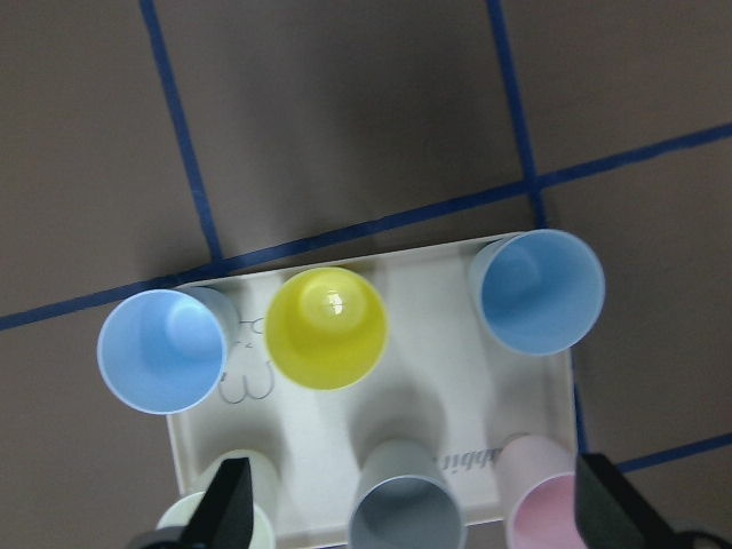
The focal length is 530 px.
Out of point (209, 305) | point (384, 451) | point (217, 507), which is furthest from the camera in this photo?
point (384, 451)

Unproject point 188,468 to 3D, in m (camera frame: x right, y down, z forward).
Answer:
(-0.146, 0.154, 0.427)

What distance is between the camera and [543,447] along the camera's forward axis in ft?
1.278

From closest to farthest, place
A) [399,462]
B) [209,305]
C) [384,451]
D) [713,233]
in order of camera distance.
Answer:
[209,305] < [399,462] < [384,451] < [713,233]

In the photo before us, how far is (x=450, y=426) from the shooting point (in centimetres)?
42.7

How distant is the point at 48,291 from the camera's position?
1.345 ft

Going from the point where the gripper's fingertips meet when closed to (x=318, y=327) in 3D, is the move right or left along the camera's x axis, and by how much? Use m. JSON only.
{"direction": "left", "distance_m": 0.049}

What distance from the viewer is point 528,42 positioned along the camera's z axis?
0.398m

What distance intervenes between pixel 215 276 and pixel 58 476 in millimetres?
212

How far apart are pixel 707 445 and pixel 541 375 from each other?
0.157m

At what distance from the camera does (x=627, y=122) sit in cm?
40.7

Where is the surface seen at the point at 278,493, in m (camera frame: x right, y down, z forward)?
(-0.072, 0.171, 0.419)

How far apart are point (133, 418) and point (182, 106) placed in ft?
0.807

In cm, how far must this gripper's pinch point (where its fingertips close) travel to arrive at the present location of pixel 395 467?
20.9

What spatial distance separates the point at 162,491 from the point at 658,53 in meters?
0.517

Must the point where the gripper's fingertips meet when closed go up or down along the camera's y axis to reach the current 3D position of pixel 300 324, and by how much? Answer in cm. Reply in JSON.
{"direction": "up", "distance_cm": 2.4}

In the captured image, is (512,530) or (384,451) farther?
(384,451)

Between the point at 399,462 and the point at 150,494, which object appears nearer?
the point at 399,462

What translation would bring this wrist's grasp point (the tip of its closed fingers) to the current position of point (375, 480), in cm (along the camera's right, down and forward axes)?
(-0.8, 7.6, 18.6)

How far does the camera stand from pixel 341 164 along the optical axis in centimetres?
40.6

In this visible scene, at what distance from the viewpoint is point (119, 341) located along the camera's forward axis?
34.1 cm

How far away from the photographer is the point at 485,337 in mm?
417

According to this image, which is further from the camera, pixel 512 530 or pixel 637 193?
pixel 637 193

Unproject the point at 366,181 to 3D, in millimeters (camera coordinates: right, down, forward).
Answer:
(-2, -73, 408)

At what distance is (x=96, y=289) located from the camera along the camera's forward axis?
0.411 metres

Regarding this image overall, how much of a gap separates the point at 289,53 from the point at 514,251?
0.221 meters

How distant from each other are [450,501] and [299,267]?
0.649ft
